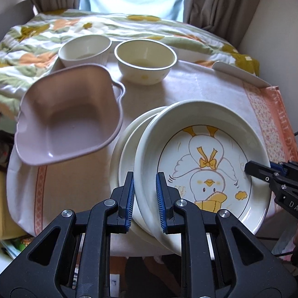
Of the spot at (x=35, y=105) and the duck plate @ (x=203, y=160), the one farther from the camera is the spot at (x=35, y=105).
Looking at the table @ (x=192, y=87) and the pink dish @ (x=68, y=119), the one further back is the table.
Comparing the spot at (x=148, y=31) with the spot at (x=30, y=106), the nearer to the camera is the spot at (x=30, y=106).
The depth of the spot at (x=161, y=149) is 15 centimeters.
